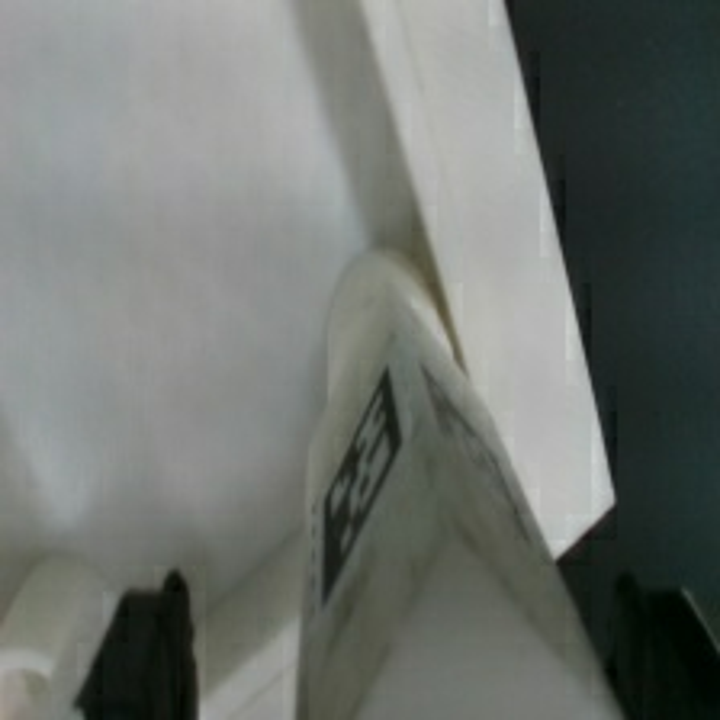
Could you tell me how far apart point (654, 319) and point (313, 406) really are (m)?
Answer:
approximately 0.107 m
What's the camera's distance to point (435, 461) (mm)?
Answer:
approximately 65 mm
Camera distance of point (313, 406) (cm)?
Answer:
approximately 15.6 cm
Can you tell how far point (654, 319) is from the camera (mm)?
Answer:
approximately 159 mm
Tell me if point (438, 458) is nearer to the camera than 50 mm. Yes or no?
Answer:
no
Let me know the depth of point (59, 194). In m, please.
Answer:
approximately 0.139 m
